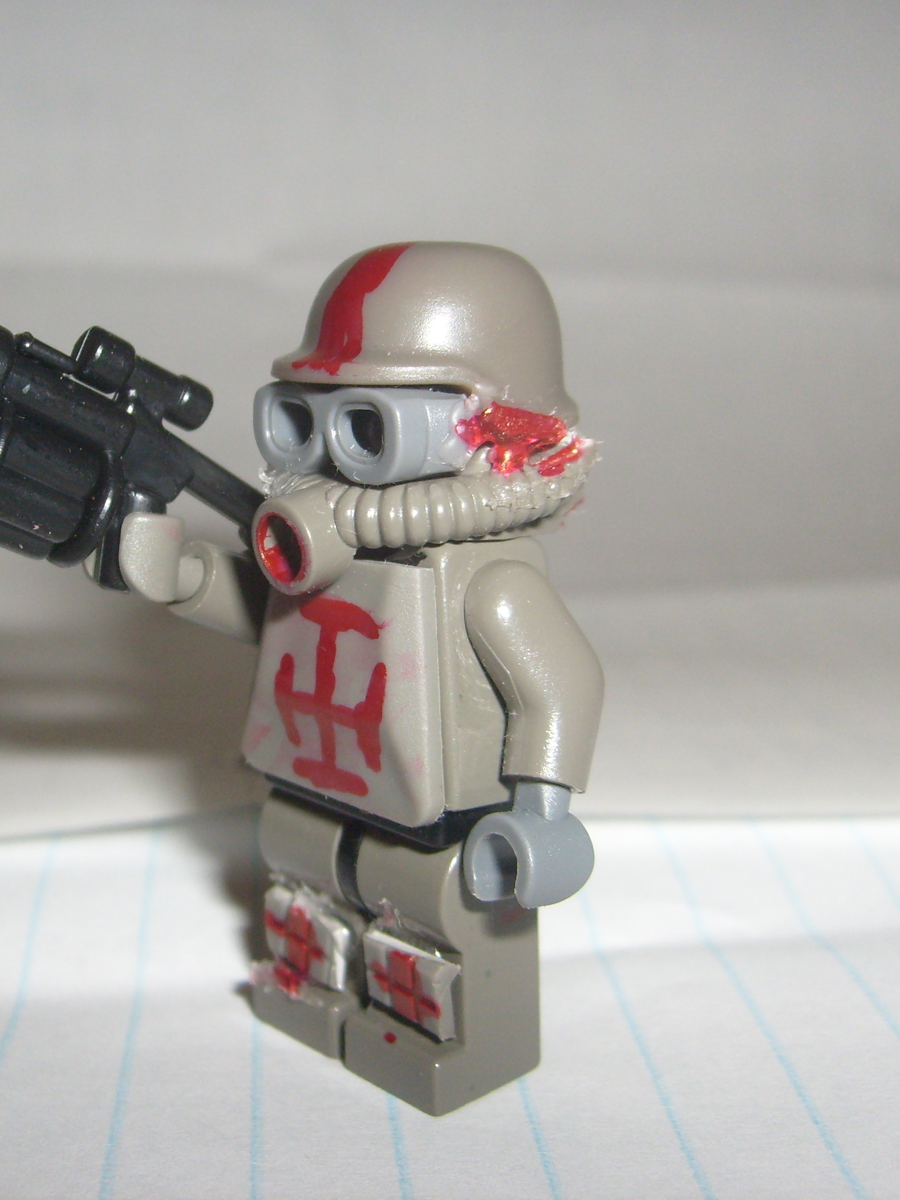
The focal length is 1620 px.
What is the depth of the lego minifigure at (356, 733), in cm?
8.6
